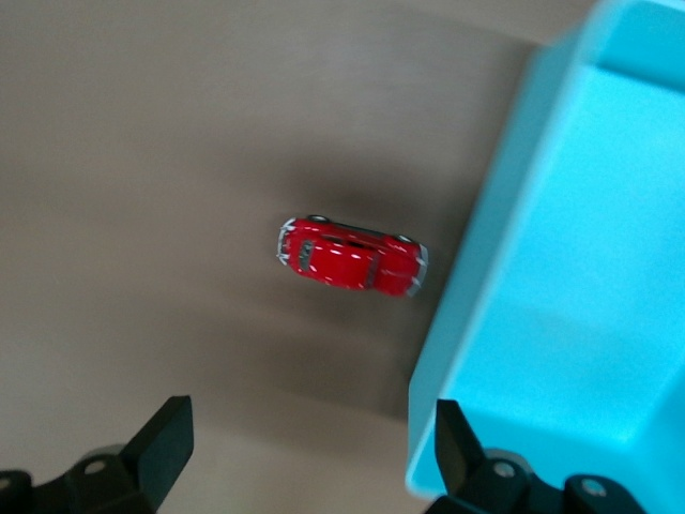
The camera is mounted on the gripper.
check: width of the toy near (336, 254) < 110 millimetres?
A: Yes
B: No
A

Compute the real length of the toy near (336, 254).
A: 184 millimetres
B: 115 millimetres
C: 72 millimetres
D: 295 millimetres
B

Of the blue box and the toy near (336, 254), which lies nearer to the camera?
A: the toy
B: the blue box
A

